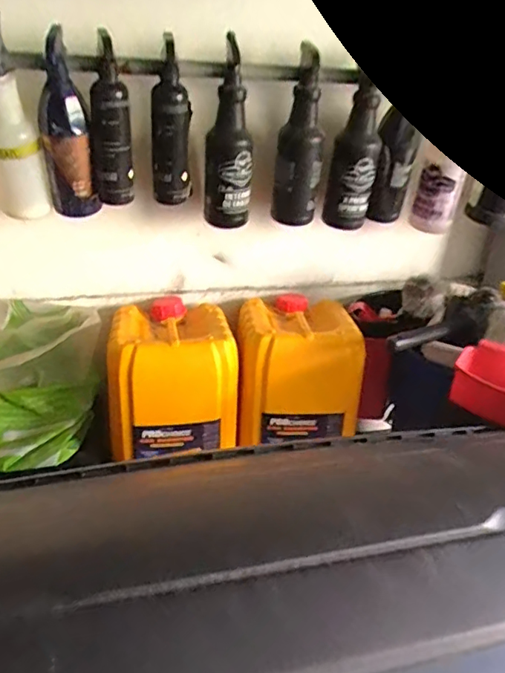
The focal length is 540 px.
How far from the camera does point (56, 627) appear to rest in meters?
0.358

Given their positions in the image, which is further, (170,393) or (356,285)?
(356,285)

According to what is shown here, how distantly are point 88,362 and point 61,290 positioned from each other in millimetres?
170

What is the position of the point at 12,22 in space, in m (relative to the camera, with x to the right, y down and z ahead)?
(-0.337, -0.442, 0.764)

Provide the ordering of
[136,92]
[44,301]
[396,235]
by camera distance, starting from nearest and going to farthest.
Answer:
[136,92] → [44,301] → [396,235]

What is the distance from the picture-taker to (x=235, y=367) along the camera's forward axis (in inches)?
38.98

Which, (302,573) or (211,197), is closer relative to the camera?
(302,573)

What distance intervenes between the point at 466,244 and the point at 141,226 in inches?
28.60

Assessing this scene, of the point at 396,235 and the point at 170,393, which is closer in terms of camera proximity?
the point at 170,393

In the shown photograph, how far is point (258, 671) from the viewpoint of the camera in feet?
1.175

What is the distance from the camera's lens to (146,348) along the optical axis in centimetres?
93.6

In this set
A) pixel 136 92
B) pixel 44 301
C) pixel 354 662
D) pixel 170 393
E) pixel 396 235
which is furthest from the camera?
pixel 396 235

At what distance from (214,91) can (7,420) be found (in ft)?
2.314

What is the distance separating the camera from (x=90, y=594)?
0.378 m

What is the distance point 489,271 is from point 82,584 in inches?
45.39

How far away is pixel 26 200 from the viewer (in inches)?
36.76

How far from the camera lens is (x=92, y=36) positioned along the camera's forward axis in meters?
0.853

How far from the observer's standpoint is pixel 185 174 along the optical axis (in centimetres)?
93.5

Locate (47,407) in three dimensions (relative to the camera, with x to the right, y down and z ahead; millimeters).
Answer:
(-390, 135, 1039)

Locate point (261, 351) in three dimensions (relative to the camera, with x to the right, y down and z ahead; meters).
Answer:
(0.017, 0.027, 0.981)

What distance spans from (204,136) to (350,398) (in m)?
0.545

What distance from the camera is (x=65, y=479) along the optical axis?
2.014ft

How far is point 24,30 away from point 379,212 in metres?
0.652
